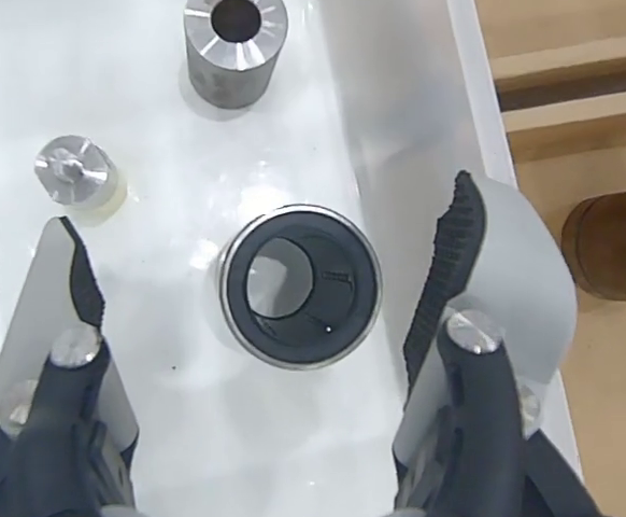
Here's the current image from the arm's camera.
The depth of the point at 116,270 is 0.220 metres.
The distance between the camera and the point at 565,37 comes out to 0.258 metres.
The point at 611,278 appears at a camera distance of 0.231 metres.
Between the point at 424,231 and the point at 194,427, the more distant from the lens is the point at 194,427.
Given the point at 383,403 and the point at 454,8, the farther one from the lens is the point at 383,403.
